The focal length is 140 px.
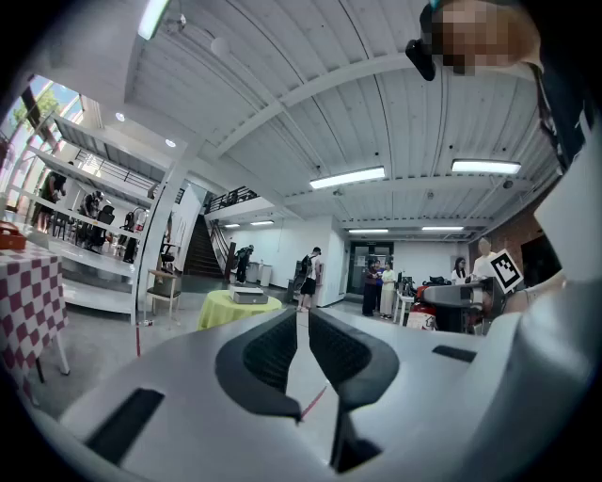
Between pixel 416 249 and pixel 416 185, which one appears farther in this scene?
pixel 416 249

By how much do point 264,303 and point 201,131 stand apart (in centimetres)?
274.8

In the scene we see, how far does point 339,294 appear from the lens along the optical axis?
16.635ft

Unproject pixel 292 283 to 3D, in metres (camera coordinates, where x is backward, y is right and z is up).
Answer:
(-4.006, -0.252, -1.259)

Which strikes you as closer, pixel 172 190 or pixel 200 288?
pixel 172 190

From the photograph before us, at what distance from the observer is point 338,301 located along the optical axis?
4.967 meters

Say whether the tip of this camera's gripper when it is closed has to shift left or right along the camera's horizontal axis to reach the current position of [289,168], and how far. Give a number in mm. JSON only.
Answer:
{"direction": "left", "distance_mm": 229}

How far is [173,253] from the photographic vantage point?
11.149ft

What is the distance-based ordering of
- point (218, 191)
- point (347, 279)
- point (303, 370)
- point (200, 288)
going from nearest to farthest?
point (303, 370), point (200, 288), point (347, 279), point (218, 191)

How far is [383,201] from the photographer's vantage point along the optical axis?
10.245ft

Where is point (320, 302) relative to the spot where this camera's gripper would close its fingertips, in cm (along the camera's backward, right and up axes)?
(-372.0, 54.6, -171.9)

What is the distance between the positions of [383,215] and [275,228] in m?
3.694

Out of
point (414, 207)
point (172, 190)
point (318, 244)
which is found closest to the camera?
point (172, 190)

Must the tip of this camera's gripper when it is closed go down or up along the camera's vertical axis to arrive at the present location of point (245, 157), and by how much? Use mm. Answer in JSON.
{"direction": "up", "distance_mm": 1614}

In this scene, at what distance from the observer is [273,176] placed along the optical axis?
288.2cm

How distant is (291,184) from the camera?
121.22 inches

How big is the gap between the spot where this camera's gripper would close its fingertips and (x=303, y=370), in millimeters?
1813

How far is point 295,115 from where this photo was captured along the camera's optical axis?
1.470 metres

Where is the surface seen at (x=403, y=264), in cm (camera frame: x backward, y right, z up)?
(-481.8, 398.9, -92.4)

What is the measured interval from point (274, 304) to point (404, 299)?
265.1 centimetres

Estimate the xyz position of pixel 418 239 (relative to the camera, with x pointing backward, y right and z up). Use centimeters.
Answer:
(-449.6, 444.3, 3.2)

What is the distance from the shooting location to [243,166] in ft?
8.580

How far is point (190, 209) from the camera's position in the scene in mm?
3855

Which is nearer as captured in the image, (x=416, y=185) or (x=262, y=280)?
(x=416, y=185)

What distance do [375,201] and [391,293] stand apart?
244.9 centimetres

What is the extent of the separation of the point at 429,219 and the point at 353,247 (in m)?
3.273

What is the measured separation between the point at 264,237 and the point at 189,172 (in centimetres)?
598.5
